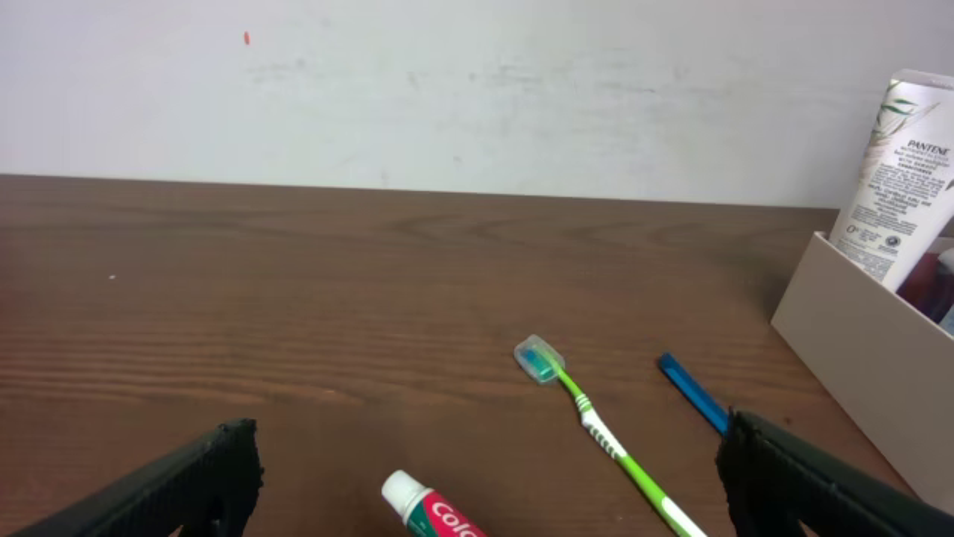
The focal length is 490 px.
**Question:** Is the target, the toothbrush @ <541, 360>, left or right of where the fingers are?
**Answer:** Right, I think.

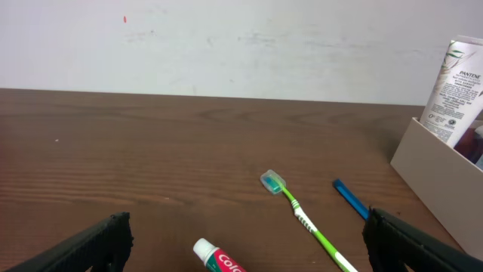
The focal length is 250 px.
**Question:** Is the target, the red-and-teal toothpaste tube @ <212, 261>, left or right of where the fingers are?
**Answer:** Left, I think.

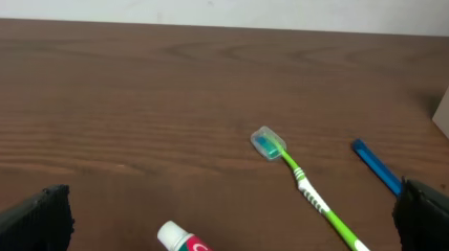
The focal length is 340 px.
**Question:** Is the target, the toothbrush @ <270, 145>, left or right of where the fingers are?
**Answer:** Right, I think.

